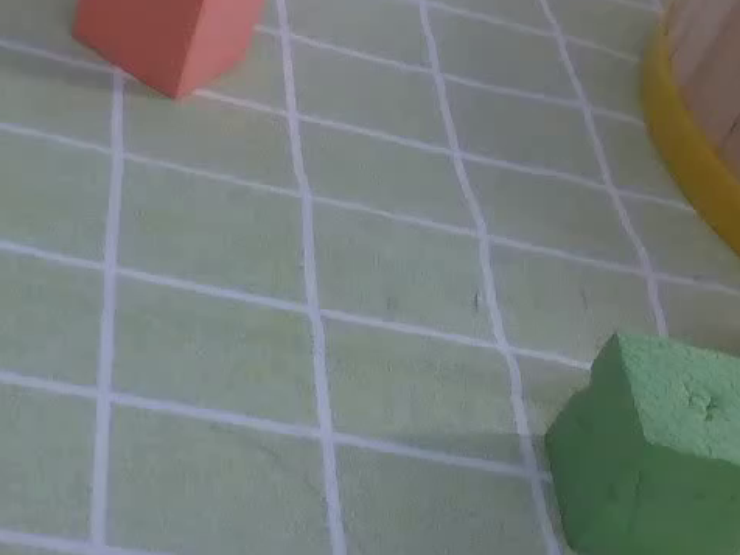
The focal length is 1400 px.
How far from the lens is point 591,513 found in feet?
0.93

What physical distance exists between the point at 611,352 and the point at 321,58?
0.15 meters

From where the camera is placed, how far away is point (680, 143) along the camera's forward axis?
418mm

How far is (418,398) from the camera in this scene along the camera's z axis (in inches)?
11.97

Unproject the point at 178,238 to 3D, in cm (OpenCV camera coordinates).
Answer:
(-4.3, -0.9, 31.4)

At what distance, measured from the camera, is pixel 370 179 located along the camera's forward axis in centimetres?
36.1

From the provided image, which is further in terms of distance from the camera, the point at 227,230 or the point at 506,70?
the point at 506,70

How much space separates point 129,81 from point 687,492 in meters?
0.17

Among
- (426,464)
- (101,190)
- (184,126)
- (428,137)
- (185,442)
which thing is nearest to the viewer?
(185,442)

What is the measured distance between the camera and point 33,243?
29.4 cm

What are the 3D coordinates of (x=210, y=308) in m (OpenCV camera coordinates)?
(-0.034, 0.007, 0.300)

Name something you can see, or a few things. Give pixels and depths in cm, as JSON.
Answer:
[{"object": "green cube", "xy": [673, 454], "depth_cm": 27.2}]

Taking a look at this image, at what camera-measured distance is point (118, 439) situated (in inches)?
10.27

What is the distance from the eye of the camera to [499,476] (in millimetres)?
294

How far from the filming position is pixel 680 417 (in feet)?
0.91

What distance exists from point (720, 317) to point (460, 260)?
0.07 meters

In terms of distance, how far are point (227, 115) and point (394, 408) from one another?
10.1 cm

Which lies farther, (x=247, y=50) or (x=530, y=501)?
(x=247, y=50)
